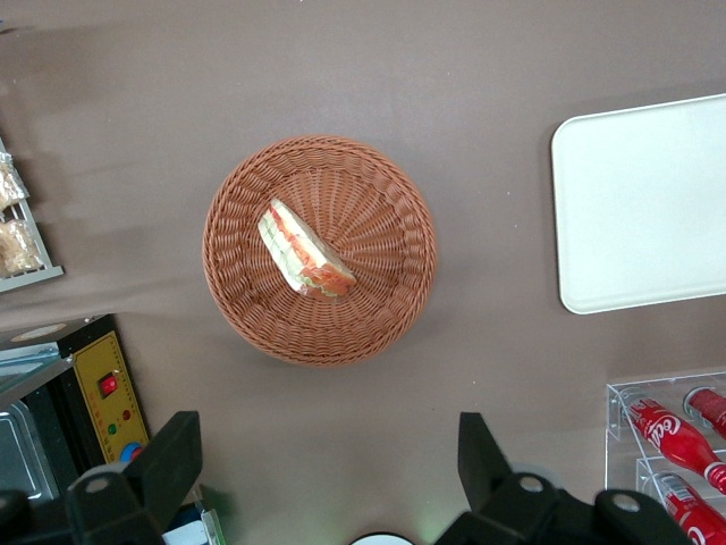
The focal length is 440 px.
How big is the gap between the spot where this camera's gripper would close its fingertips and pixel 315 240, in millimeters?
376

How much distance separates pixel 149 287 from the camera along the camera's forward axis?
61.8cm

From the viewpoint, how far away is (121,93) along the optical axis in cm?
56.3

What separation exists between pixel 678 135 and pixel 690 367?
33.0cm

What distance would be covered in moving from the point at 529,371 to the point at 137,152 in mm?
623

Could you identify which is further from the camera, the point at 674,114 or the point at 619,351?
the point at 619,351

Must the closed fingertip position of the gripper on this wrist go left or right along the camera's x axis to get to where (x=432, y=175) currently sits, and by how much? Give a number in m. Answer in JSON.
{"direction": "right", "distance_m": 0.101}

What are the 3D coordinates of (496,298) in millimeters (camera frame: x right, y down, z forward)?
(183, 28, 619)

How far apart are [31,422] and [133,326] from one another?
6.65 inches

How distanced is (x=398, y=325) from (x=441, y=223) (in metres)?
0.150

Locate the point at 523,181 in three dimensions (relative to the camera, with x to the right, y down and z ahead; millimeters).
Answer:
(210, -129, 584)

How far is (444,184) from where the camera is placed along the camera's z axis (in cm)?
58.6

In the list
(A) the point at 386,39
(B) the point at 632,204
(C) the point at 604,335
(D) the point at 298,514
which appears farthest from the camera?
(D) the point at 298,514

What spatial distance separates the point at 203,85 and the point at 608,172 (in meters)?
0.540

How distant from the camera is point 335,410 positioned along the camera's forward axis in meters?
0.657

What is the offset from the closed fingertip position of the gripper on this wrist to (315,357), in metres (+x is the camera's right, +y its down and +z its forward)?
(-0.054, 0.051, 0.418)

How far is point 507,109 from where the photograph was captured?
0.565 metres

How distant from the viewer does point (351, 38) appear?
54.8 cm

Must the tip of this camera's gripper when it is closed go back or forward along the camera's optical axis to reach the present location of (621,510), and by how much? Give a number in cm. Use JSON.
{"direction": "back", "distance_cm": 7.1}

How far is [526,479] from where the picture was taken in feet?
0.343

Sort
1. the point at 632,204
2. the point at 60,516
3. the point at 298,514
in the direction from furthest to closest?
the point at 298,514
the point at 632,204
the point at 60,516

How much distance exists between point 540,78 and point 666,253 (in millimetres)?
295

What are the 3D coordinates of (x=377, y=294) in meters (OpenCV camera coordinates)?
(0.015, 0.022, 0.603)

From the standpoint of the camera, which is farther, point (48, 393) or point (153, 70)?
point (153, 70)

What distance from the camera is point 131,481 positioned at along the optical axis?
0.368ft

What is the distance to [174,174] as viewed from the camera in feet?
1.917

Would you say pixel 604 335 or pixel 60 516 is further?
pixel 604 335
